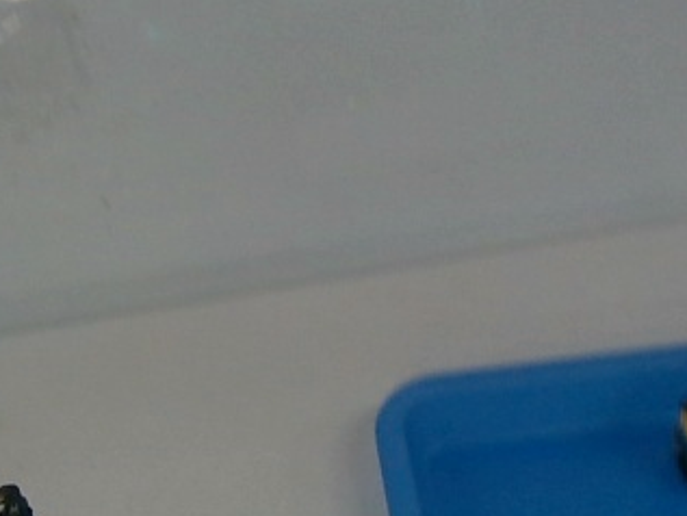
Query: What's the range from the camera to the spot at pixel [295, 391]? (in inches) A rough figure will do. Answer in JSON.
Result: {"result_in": 18}
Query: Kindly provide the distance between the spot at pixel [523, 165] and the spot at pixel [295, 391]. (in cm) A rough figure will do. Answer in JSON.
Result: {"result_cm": 21}
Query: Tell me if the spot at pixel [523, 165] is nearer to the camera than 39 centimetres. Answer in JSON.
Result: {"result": false}
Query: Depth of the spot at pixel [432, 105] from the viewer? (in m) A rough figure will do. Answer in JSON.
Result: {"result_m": 0.54}
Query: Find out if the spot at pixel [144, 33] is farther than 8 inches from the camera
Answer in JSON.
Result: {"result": true}
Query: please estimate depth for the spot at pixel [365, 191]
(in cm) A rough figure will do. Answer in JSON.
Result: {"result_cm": 55}
